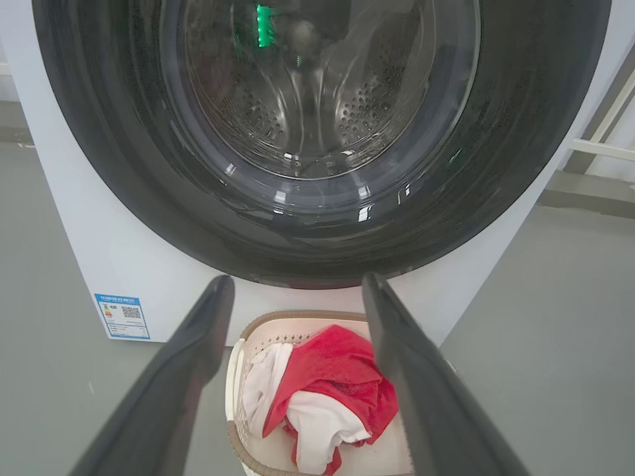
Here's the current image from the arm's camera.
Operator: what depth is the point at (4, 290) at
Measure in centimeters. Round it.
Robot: 53 centimeters
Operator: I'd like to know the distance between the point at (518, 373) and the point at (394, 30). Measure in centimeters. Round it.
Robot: 72 centimeters
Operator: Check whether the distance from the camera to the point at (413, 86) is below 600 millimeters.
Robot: yes
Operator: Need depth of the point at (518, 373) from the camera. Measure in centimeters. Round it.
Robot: 69 centimeters
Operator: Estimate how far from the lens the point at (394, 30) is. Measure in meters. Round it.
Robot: 0.33 meters
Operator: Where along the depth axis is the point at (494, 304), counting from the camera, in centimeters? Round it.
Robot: 86 centimeters
